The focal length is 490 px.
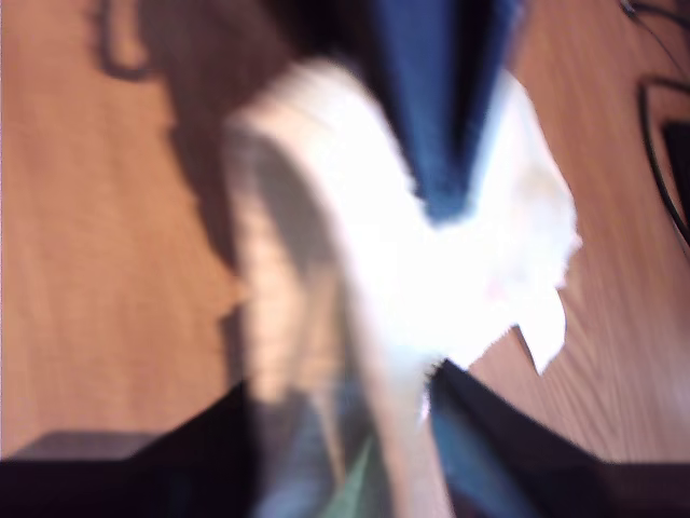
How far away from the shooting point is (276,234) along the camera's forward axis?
101 mm

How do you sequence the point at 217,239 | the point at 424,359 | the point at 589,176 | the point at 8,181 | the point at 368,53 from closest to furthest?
1. the point at 368,53
2. the point at 424,359
3. the point at 8,181
4. the point at 217,239
5. the point at 589,176

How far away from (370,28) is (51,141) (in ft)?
0.429

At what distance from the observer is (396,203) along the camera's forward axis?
0.297 feet

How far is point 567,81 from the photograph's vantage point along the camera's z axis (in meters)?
0.323

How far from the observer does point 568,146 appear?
12.16 inches

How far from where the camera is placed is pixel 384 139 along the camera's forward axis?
8.5cm

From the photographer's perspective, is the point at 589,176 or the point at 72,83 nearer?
the point at 72,83

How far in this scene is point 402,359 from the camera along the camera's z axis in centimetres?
10.3

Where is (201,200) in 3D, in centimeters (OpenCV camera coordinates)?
(-5.5, -2.2, 17.8)

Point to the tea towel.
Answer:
(356, 271)

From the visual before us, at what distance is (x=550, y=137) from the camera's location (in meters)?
0.300

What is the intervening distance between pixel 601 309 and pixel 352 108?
0.862 feet

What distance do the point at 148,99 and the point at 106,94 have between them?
13 millimetres

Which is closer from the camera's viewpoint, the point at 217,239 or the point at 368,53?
the point at 368,53

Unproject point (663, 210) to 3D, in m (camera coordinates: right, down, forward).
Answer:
(0.227, -0.037, 0.357)

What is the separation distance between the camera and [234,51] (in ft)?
0.648

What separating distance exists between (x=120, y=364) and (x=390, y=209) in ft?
0.361
